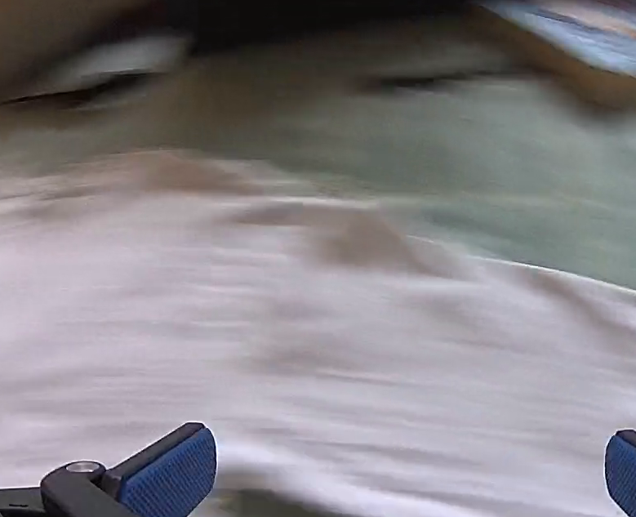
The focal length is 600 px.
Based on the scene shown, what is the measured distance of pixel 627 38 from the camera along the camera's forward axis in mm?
418

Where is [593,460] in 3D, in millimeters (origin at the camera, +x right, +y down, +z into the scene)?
(98, 73, 194)

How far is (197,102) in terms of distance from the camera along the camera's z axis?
0.476m

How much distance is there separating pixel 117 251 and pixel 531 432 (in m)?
0.238

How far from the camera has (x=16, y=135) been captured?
0.518 m

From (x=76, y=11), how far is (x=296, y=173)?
1.455ft

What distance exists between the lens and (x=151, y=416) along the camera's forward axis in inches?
9.49

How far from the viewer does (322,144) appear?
0.388 metres

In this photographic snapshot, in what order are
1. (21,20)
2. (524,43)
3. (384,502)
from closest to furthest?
(384,502) < (524,43) < (21,20)

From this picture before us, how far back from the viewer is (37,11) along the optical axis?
62.2 centimetres

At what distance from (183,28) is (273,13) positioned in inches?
3.77

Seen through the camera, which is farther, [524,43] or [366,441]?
[524,43]

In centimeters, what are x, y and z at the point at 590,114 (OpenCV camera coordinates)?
(18.4, -10.1, 37.9)

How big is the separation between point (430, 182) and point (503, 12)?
0.242 meters

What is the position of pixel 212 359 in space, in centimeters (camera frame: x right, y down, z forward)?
(-4.6, 4.3, 25.8)

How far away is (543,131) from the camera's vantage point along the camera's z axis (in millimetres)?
369

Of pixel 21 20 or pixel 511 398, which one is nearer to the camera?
pixel 511 398

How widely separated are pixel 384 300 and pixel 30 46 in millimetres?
598

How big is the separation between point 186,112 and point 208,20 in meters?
0.140

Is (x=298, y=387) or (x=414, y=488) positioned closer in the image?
(x=414, y=488)

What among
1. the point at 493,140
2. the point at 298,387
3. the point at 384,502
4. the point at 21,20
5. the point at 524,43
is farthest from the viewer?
the point at 21,20

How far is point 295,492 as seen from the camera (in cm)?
20.8

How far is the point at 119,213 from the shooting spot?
14.19 inches
